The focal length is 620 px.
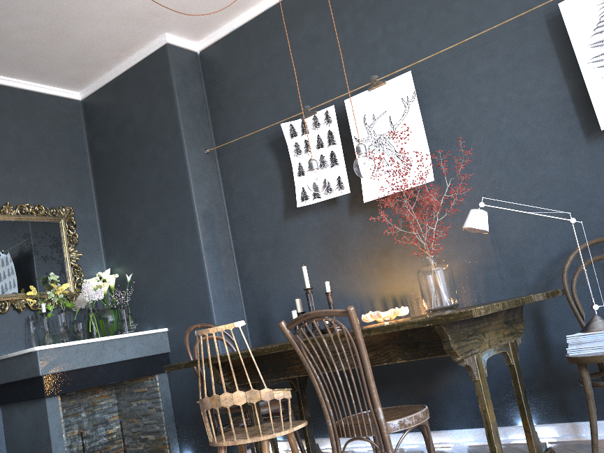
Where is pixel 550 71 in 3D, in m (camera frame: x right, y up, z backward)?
(1.24, 0.77, -3.12)

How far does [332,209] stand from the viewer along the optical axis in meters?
3.91

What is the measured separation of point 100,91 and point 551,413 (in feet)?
12.9

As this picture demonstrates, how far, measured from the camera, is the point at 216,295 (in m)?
4.18

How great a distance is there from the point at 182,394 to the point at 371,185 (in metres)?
2.00

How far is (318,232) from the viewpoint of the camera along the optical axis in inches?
156

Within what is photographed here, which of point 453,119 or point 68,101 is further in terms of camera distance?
point 68,101

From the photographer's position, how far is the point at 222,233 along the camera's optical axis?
172 inches

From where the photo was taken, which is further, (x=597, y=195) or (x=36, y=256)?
(x=36, y=256)

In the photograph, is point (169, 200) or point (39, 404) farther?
point (169, 200)

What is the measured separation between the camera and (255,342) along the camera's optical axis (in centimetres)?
428

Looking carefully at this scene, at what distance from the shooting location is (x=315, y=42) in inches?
158

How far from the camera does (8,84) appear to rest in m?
4.59

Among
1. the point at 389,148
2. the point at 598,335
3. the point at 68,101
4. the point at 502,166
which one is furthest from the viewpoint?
the point at 68,101

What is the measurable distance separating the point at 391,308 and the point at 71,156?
284 centimetres

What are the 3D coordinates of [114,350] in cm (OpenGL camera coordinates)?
(-123, -81, -402)

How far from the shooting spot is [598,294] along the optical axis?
117 inches

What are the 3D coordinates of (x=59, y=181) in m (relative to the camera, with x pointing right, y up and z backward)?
(-1.86, 0.34, -4.72)

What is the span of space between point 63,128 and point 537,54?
3.52 m

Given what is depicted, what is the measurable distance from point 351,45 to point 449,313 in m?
2.26

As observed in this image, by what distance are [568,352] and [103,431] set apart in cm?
327

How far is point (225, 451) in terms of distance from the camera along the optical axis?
2.59 metres

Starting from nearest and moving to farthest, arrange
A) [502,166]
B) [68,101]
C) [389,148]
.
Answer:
[502,166] → [389,148] → [68,101]
